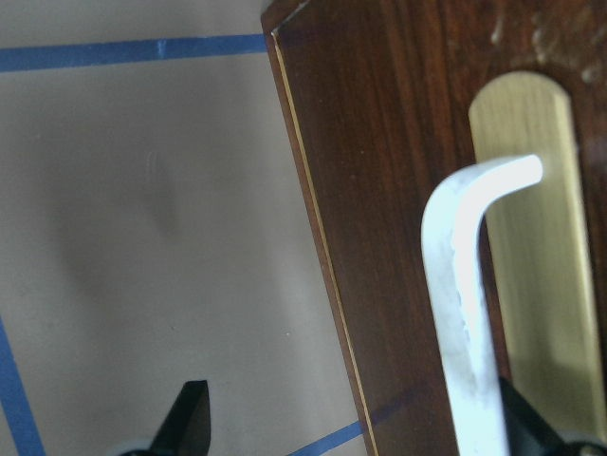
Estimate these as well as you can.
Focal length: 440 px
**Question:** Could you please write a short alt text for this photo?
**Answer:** Close-up of a robot gripper at a door handle

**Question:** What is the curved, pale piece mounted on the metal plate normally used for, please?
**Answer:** Gripping to pull or push a door

**Question:** Is it pixel column 320, row 404 or pixel column 175, row 230 that's farther from the camera?
**Answer:** Pixel column 320, row 404.

**Question:** From the viewpoint of this shot, is the whitish handle near column 464, row 313 under 6.4 cm away? True or false?
**Answer:** False.

**Question:** Give me the range from the camera to pixel column 418, row 188. A rough figure will do.
**Answer:** Approx. 17 cm.

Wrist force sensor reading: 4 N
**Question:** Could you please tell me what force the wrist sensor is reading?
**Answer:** 4 N

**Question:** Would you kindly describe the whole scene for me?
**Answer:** A dark brown wooden panel with a pale curved handle on a gold-coloured plate fills the right side of the view. To the left is a plain greyish surface marked with strips of blue tape. Dark gripper parts show along the bottom edge.

